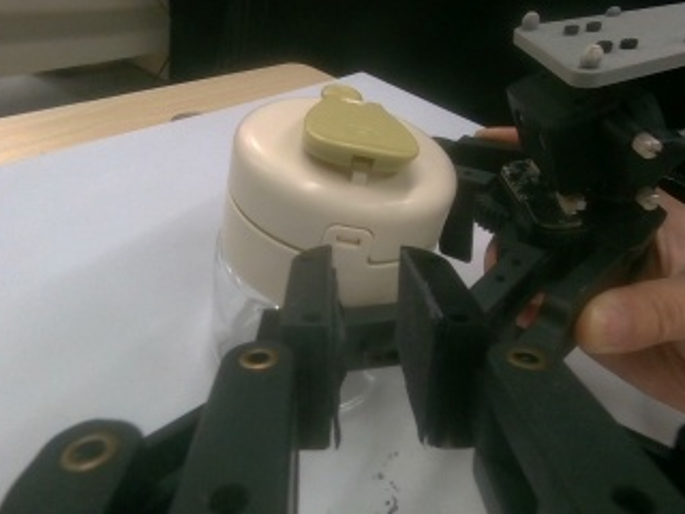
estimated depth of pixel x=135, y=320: 22.4 cm
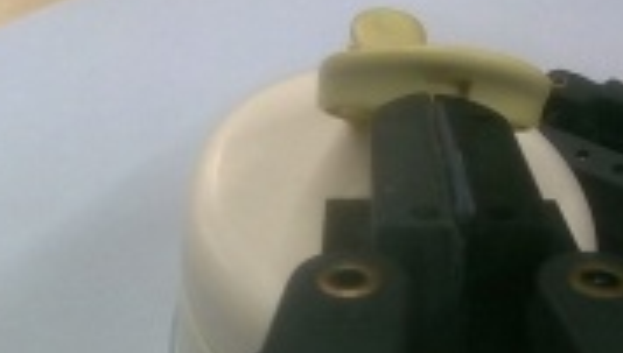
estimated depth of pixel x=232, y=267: 12.9 cm
